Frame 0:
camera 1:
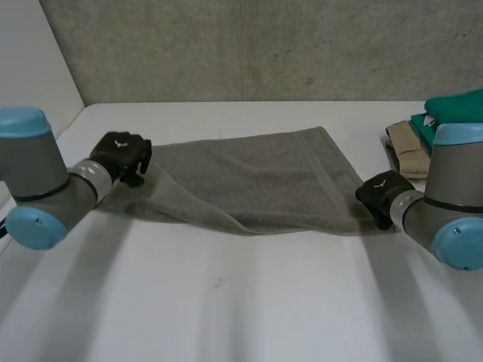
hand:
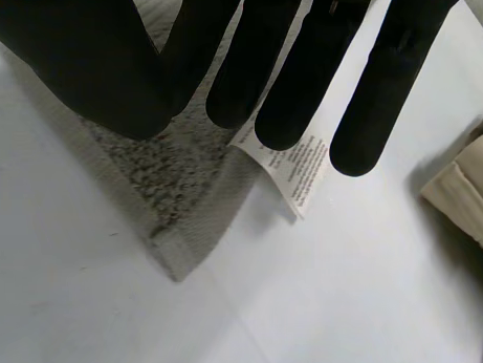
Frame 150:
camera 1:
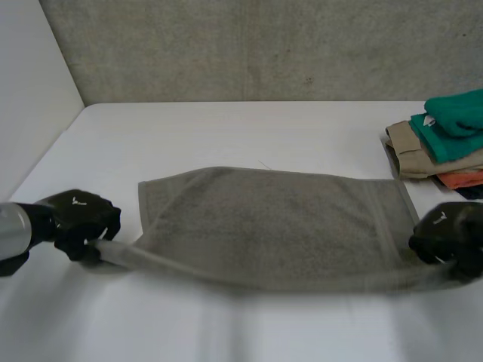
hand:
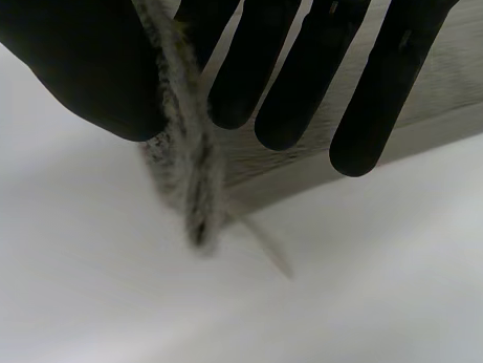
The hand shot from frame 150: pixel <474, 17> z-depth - 26.5cm
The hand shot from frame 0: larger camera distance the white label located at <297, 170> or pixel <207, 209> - the white label located at <297, 170>
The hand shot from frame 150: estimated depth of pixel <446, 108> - 25.7cm
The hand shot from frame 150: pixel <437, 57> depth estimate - 25.5cm
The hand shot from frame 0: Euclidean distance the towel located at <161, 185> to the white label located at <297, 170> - 7.1cm
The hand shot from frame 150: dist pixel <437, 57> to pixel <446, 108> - 3.2cm
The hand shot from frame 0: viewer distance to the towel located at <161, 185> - 14.2cm
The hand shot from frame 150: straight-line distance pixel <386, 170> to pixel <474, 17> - 12.2cm
